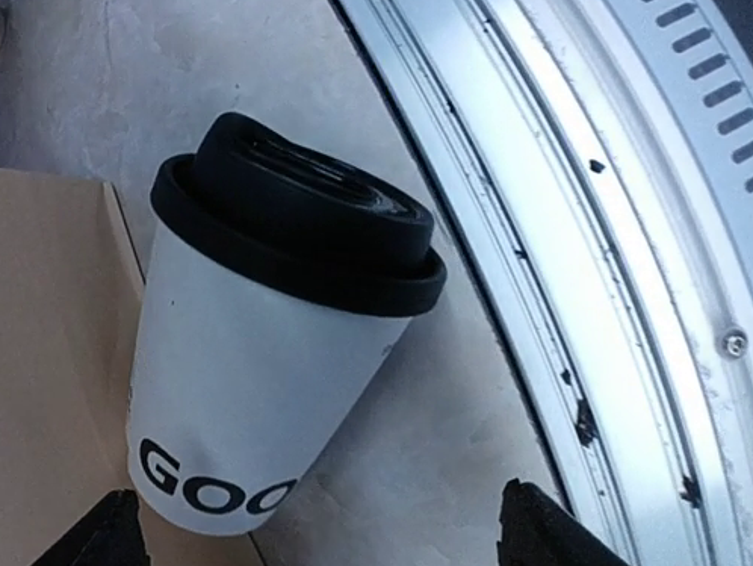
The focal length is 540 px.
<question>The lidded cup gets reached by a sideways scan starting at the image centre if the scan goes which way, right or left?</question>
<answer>left</answer>
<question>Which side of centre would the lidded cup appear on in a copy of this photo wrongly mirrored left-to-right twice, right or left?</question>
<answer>left</answer>
